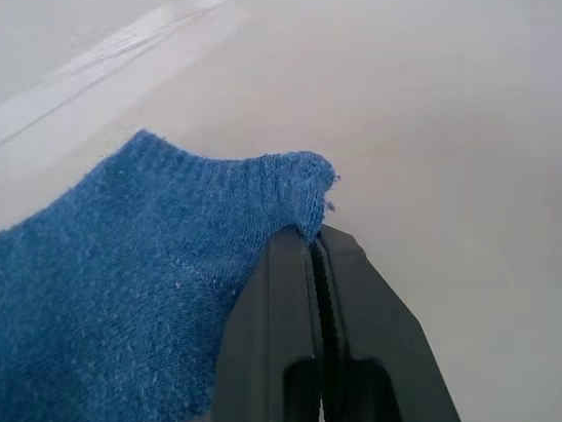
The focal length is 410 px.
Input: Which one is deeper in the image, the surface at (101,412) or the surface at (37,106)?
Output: The surface at (37,106)
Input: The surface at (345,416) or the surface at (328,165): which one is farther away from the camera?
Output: The surface at (328,165)
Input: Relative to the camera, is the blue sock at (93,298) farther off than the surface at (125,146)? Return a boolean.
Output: False
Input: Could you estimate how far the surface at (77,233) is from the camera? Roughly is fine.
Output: 11 centimetres
